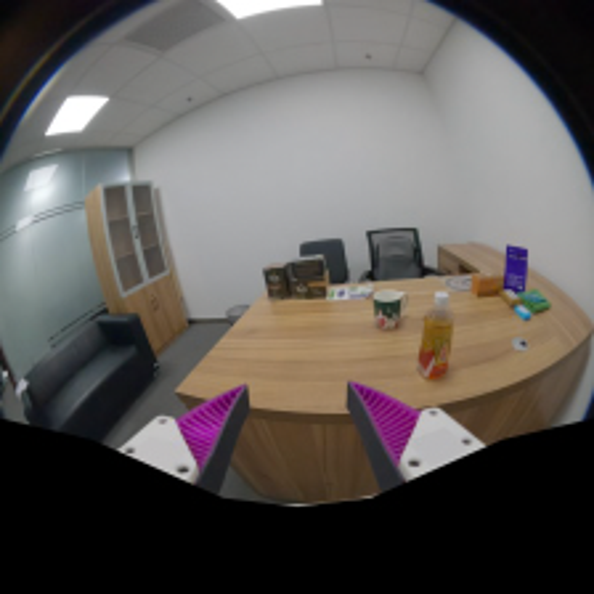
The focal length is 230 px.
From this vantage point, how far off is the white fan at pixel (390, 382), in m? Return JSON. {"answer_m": null}
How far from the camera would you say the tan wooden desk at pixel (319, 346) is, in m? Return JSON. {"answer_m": 0.64}
